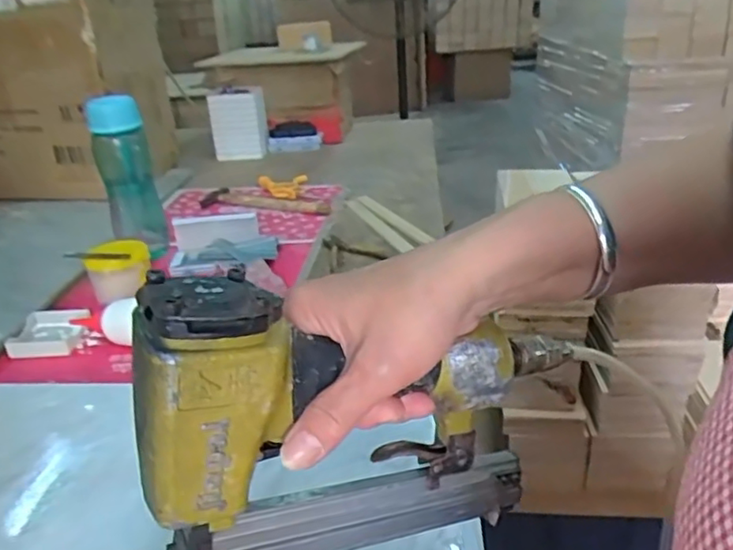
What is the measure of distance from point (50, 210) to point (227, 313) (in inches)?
39.76

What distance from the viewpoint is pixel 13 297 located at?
2.645ft

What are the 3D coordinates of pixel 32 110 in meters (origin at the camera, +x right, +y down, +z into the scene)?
(-0.591, -0.292, 1.093)

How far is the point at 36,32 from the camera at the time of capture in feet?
3.375

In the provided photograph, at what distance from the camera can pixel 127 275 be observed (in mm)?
799

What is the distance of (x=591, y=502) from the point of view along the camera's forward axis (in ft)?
2.580

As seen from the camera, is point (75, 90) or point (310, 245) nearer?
point (310, 245)

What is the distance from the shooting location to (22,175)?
114.9 cm

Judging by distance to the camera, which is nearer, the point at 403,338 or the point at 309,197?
the point at 403,338

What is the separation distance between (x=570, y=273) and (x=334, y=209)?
0.784 meters

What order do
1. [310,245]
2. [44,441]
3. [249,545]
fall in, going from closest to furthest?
[249,545] → [44,441] → [310,245]

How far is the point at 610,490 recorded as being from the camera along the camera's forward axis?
78.2 cm

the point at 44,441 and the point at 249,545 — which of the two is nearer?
the point at 249,545

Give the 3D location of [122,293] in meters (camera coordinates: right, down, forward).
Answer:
(-0.321, 0.024, 0.811)

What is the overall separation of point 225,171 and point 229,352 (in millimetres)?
1256

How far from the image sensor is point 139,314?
25.1 cm

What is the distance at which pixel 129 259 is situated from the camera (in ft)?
2.606

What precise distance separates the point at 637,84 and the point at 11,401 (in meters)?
1.919

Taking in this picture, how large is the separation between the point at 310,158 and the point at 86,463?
1.066 metres

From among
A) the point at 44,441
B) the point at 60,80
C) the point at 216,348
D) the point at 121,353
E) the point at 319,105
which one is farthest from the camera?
the point at 319,105

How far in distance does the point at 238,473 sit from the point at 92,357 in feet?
1.642

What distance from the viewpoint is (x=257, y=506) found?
315 millimetres

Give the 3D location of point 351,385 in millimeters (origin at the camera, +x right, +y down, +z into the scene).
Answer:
(-7, 49, 276)
